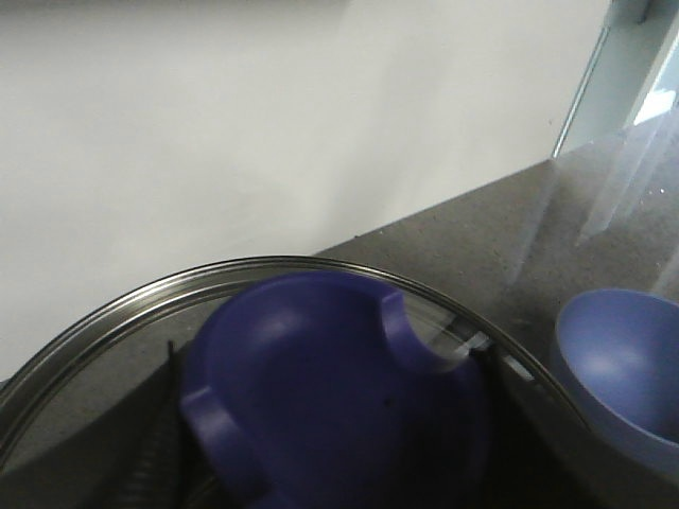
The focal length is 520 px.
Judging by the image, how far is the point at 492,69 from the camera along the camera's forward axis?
0.56m

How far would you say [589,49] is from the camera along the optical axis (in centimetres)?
66.2

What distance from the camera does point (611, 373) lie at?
419mm

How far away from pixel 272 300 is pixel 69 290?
311 mm

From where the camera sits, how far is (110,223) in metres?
0.36

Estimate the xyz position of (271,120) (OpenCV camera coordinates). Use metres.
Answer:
(-0.054, -0.088, 0.407)

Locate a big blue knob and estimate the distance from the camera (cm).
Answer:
(330, 403), 10.4 cm

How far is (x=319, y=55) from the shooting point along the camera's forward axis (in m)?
0.41

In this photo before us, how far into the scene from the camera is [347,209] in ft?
1.74

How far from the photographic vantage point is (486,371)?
0.10 metres

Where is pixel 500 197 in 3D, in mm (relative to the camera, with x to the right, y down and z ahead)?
(202, -45, 661)

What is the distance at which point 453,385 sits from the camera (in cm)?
10.3

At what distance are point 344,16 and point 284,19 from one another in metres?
0.06

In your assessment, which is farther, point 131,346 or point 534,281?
point 534,281

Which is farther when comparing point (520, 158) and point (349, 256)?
point (520, 158)

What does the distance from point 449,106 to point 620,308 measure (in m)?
0.25

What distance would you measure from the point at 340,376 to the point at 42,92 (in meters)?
0.27

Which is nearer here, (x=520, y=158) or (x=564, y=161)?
(x=520, y=158)
